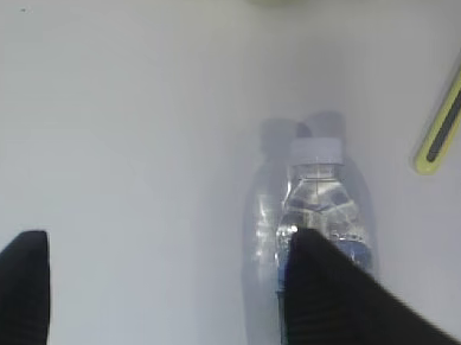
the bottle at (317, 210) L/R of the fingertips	right
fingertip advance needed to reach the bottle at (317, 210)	23.0 centimeters
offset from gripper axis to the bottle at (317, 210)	right by 9.8 centimeters; down by 11.4 centimeters
